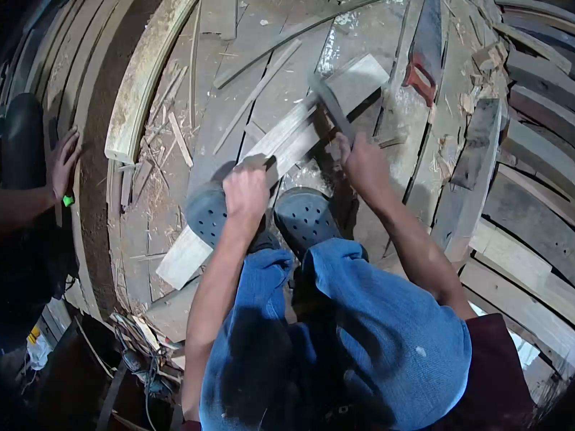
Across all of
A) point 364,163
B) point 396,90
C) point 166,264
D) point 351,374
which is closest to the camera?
point 351,374

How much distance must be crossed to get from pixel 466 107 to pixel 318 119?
1.565ft

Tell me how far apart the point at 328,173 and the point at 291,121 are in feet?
0.498

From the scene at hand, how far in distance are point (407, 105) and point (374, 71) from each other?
0.139 metres

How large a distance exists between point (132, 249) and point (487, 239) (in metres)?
1.117

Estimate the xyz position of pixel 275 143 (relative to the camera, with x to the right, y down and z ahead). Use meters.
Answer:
(-0.024, -0.142, 0.417)

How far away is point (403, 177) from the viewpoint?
1.685ft

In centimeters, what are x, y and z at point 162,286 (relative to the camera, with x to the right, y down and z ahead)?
(-38.3, 21.3, 57.1)

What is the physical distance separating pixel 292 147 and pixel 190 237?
306 millimetres

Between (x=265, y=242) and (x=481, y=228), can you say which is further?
(x=481, y=228)

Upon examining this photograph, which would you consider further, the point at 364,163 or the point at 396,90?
the point at 396,90

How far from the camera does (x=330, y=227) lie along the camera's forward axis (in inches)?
18.75

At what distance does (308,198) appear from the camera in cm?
47.5

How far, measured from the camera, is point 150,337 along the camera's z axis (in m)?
0.616

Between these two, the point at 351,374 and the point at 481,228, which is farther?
the point at 481,228

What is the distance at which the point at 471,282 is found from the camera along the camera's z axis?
0.534m

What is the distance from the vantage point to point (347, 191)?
0.512 m

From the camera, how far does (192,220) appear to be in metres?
0.368

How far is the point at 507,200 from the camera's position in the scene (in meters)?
0.438

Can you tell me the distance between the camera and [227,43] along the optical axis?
0.376 meters

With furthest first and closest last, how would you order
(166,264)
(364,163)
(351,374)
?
(166,264) → (364,163) → (351,374)

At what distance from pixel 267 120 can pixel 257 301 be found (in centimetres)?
36.5

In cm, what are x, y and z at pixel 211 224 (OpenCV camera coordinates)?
(-13.6, 1.6, 38.0)
